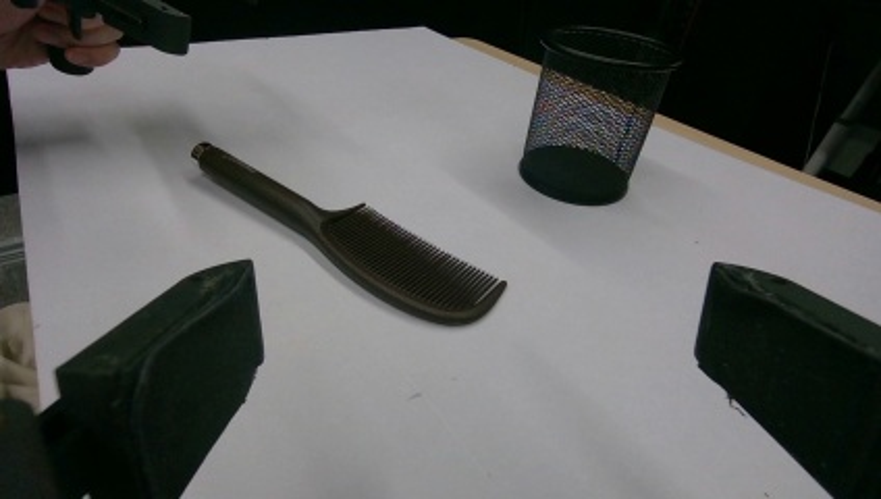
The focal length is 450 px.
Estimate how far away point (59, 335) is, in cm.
19.4
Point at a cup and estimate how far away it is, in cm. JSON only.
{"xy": [597, 113], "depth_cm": 28.5}
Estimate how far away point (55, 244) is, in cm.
24.0
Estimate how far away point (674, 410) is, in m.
0.191
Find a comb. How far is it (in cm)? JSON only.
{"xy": [354, 238], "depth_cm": 25.3}
